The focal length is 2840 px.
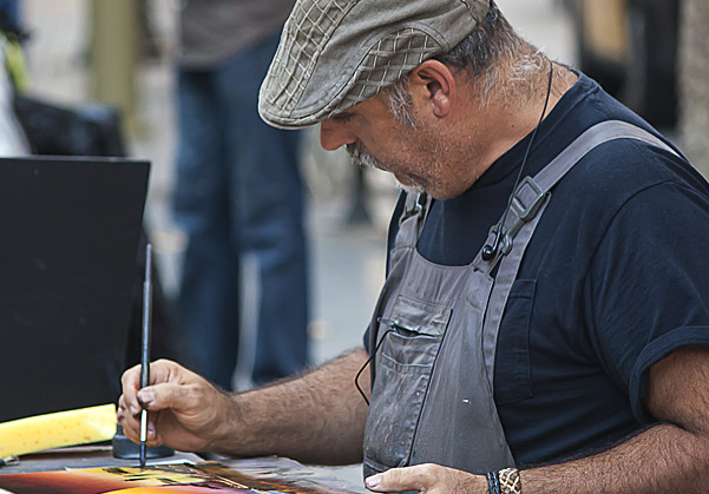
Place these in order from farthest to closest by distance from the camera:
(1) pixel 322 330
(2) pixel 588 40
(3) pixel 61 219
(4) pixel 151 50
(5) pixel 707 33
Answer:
(4) pixel 151 50 → (2) pixel 588 40 → (1) pixel 322 330 → (5) pixel 707 33 → (3) pixel 61 219

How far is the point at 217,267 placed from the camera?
9.74 m

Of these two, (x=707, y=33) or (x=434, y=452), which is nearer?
(x=434, y=452)

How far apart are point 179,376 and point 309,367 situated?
29.3 inches

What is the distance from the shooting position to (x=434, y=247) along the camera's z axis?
4.34m

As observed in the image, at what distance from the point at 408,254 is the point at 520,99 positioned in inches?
17.0

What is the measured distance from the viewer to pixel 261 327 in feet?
30.9

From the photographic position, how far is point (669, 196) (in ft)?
12.4

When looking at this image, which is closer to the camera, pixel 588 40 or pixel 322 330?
pixel 322 330

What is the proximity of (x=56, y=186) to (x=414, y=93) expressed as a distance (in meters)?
0.72

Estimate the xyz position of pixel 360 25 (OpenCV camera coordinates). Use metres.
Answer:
(0.01, -0.31, 3.92)

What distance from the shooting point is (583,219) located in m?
3.84

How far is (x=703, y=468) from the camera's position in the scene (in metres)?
3.61

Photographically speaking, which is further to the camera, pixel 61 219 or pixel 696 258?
pixel 61 219

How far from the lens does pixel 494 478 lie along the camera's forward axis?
149 inches

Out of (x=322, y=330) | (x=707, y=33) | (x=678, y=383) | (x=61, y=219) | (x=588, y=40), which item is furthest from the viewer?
(x=588, y=40)

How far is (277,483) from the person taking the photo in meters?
3.84

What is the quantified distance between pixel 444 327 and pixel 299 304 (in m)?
5.39

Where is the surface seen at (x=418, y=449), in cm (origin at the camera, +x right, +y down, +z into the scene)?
(9, 29, 411)

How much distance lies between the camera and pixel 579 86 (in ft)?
13.8

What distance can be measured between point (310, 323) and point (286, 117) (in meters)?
6.09

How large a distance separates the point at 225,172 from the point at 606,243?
605 cm

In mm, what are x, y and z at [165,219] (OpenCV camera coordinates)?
(-993, -143, 14935)
